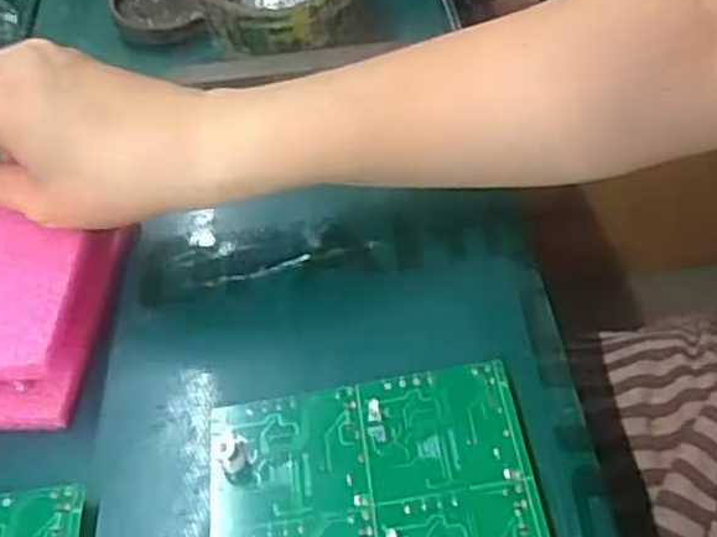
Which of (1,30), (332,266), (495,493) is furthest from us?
(1,30)

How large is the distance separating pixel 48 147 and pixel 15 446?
0.371 ft

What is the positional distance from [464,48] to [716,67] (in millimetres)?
100

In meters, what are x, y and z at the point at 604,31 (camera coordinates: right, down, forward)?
(0.100, -0.097, 0.315)

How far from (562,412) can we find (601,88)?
12.9cm

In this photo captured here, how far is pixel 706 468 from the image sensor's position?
388 mm

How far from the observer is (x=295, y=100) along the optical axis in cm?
31.8

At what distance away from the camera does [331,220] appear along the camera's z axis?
1.233 ft

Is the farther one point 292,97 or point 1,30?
point 1,30

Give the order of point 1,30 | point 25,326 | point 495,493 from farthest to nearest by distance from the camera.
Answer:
point 1,30, point 25,326, point 495,493

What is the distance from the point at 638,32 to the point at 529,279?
111mm

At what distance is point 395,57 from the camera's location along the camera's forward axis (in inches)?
12.99

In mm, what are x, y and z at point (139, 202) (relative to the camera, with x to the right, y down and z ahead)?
(-84, -27, 313)

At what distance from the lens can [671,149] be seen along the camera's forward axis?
33.5 centimetres

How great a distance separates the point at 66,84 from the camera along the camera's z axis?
305 mm

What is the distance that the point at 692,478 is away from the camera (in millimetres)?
383

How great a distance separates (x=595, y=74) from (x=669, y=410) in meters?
0.19

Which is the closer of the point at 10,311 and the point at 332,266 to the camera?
the point at 10,311

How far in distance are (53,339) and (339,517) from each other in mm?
126

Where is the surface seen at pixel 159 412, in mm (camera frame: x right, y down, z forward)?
(-76, 54, 320)

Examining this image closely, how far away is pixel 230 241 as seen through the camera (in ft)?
1.21

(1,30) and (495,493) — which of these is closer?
(495,493)

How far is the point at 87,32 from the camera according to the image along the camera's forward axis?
50.3cm
